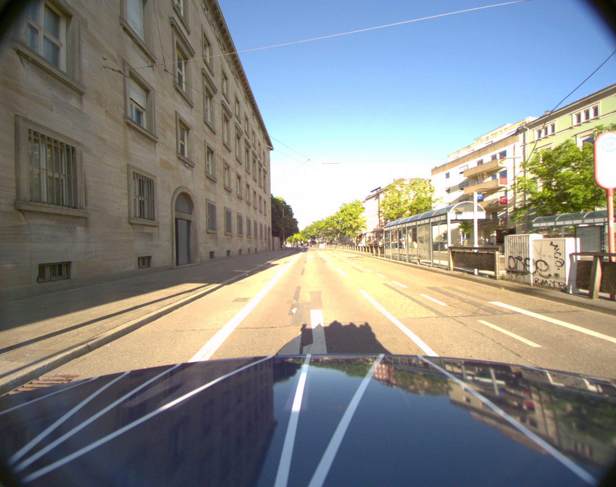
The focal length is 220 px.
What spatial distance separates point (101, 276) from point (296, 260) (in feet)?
46.6

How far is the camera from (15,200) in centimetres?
546

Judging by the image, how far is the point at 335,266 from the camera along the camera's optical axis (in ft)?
48.4

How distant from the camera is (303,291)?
7.51 metres

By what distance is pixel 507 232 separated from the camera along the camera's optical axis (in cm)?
3468

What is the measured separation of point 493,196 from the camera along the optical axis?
3199cm

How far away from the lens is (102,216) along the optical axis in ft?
25.6

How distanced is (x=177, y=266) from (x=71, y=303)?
22.5 ft

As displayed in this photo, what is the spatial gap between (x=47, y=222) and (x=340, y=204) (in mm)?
64701

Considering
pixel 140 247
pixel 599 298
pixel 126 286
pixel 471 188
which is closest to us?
pixel 599 298

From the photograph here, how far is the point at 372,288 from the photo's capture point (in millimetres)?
7643

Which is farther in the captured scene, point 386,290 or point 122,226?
point 122,226

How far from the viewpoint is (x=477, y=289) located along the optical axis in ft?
23.0

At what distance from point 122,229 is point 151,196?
2.27 m

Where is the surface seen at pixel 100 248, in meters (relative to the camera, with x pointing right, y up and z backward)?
(-7.41, -0.10, -7.69)

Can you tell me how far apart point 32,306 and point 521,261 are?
43.3 feet

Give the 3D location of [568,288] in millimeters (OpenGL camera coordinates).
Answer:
(6245, -1025, -5215)

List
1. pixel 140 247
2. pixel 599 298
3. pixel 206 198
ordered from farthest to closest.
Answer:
1. pixel 206 198
2. pixel 140 247
3. pixel 599 298

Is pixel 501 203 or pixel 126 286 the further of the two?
pixel 501 203

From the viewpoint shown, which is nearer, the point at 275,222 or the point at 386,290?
the point at 386,290

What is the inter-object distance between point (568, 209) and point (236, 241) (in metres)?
32.0

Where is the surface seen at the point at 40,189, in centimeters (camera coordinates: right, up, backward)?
(-767, 159, -618)

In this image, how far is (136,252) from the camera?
30.3 feet
